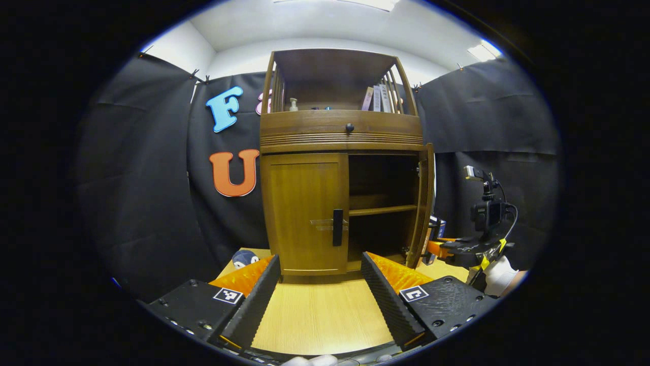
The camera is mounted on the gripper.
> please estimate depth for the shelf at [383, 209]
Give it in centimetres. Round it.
51
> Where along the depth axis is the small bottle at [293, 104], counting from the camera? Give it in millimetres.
711
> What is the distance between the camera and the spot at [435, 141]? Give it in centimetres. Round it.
97
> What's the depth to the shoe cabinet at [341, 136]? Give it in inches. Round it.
18
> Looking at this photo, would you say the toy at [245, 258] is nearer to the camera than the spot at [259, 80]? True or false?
true
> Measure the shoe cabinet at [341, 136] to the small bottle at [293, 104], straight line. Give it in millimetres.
438
